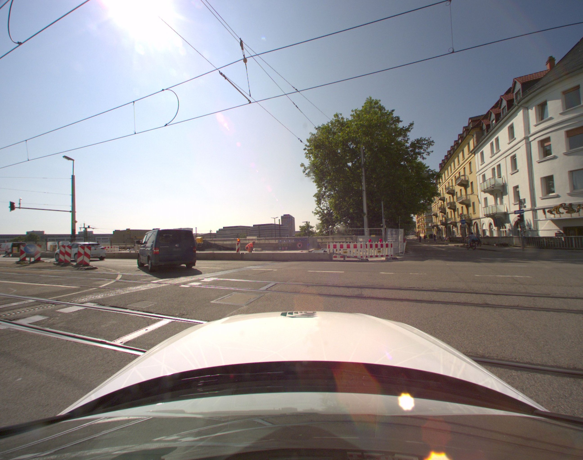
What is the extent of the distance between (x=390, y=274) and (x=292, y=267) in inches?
177

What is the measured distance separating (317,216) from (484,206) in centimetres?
2582

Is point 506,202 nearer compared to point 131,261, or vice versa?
point 131,261

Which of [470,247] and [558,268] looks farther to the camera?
[470,247]

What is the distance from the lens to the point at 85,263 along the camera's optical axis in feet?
40.8

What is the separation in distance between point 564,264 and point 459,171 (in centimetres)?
4229

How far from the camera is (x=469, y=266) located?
30.5 ft

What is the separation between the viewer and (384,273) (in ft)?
26.7

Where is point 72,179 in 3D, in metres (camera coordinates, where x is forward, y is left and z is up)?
(27.55, 28.20, 6.16)

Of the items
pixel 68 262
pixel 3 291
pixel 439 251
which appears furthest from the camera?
pixel 439 251

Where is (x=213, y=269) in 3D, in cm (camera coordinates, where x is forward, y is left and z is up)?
(1015, 381, -189)

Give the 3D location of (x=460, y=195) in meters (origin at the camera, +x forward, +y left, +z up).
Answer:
(44.44, -33.54, 6.59)

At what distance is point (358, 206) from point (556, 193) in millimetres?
17155

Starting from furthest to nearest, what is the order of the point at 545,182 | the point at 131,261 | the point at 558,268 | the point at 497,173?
the point at 497,173 > the point at 545,182 > the point at 131,261 > the point at 558,268

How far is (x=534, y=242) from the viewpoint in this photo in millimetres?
18082

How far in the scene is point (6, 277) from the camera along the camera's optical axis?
903cm

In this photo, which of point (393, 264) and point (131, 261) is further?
point (131, 261)

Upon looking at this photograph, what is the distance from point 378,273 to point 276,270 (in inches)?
162

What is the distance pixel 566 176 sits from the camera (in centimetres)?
1850

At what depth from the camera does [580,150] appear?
699 inches

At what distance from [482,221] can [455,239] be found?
966cm

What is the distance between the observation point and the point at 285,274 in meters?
8.38

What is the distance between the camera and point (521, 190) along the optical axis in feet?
75.6
